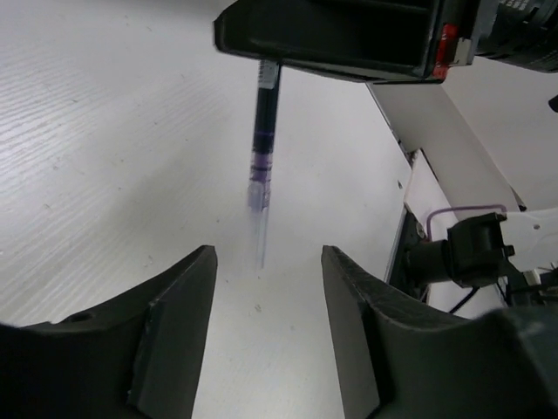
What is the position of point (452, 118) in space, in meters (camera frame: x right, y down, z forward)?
(0.335, -0.189, 0.665)

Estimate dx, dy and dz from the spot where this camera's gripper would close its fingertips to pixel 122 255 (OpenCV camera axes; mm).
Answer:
(-98, 10, 72)

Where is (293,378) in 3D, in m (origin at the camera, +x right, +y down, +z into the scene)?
(0.011, 0.146, 0.303)

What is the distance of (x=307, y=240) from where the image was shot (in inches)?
14.48

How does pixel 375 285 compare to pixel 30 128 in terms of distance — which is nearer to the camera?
pixel 375 285

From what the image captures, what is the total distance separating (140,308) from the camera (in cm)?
8.0

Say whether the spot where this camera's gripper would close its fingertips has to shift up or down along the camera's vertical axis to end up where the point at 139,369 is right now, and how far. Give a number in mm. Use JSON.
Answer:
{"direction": "down", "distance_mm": 17}

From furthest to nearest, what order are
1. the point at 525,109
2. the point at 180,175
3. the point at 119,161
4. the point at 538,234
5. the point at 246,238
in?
1. the point at 525,109
2. the point at 538,234
3. the point at 246,238
4. the point at 180,175
5. the point at 119,161

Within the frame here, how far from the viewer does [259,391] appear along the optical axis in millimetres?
274

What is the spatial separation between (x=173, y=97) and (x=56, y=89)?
8.9 cm

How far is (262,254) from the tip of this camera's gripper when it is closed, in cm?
16.6

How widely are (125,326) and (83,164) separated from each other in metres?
0.187

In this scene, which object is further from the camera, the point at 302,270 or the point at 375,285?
the point at 302,270

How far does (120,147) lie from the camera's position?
238 mm

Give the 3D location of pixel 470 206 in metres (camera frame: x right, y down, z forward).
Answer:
(0.423, -0.018, 0.759)

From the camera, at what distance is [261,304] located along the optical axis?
0.298m

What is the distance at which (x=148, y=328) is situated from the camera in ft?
0.252

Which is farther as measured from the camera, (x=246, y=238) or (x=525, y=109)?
(x=525, y=109)

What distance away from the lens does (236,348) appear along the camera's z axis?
26.8 centimetres

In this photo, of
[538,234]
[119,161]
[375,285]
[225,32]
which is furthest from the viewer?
[538,234]

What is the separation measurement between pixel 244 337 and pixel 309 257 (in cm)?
11.9

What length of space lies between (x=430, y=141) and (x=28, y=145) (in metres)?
0.699

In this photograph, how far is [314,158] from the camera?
0.419 meters

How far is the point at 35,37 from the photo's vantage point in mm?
215

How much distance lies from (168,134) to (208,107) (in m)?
0.057

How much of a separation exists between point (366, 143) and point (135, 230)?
0.406 metres

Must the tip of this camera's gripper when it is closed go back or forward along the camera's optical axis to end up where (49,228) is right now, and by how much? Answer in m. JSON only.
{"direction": "forward", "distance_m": 0.045}
